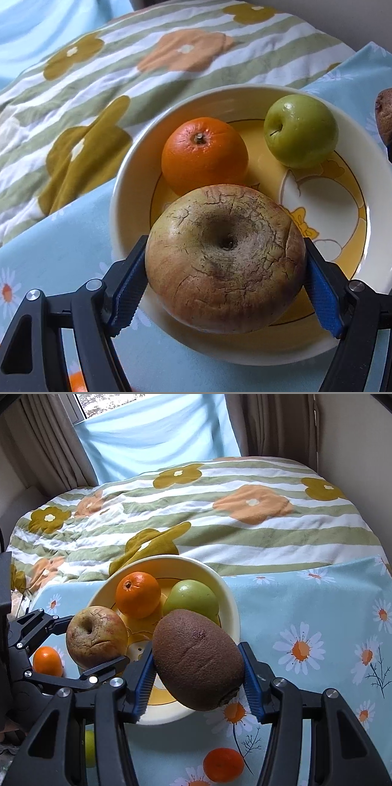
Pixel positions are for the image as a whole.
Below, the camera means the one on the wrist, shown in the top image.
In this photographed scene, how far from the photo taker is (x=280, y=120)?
0.138 m

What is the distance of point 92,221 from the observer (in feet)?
0.585

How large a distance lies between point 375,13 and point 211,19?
0.613 metres

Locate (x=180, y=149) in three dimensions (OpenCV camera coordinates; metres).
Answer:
(-0.009, -0.028, 0.135)

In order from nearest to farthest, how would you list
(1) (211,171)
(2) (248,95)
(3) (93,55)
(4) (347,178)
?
(1) (211,171) < (4) (347,178) < (2) (248,95) < (3) (93,55)

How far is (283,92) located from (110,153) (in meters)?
0.354

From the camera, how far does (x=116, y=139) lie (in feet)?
1.423

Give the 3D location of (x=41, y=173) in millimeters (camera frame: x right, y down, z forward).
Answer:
(-375, -44, 461)

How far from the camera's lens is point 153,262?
0.289ft

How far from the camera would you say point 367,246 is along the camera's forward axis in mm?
127

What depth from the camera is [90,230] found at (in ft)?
0.576

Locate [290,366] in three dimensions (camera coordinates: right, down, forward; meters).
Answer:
(0.058, 0.118, 0.113)

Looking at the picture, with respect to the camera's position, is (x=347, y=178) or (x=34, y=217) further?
(x=34, y=217)

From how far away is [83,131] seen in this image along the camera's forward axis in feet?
1.577

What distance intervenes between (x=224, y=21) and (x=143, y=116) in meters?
0.535

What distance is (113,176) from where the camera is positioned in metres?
0.406

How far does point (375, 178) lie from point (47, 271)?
28.1 cm

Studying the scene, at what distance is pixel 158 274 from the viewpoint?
8.6cm

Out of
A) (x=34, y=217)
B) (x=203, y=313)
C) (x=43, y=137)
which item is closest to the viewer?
(x=203, y=313)

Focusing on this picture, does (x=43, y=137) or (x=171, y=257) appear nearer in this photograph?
(x=171, y=257)

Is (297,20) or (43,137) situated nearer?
(43,137)

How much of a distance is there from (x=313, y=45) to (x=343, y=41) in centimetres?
31.8

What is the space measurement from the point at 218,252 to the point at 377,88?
30.4 cm
